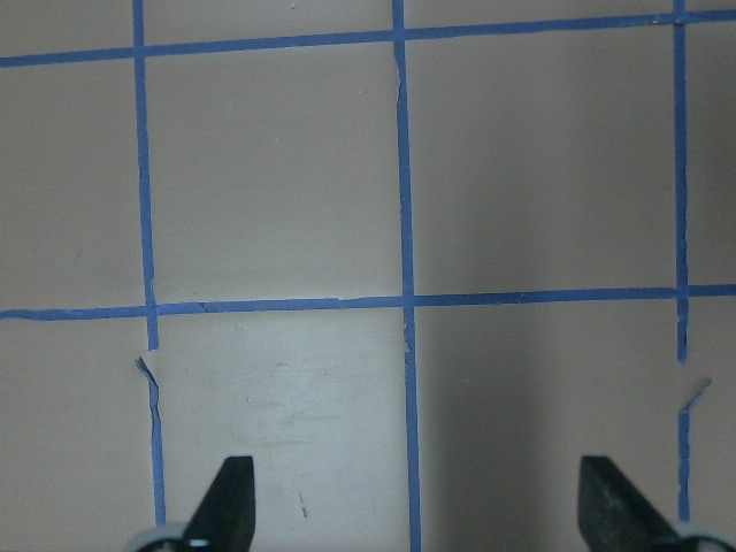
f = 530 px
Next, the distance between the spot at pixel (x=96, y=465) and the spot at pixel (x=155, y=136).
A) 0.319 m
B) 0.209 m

A

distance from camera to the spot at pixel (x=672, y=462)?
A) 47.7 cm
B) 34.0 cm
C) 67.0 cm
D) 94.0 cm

A

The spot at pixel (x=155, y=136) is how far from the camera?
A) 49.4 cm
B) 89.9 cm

A

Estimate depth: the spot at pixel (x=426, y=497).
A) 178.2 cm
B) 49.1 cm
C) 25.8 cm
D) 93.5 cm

B

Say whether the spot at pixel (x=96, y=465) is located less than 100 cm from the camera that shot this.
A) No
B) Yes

B

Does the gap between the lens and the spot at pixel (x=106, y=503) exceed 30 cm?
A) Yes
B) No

A

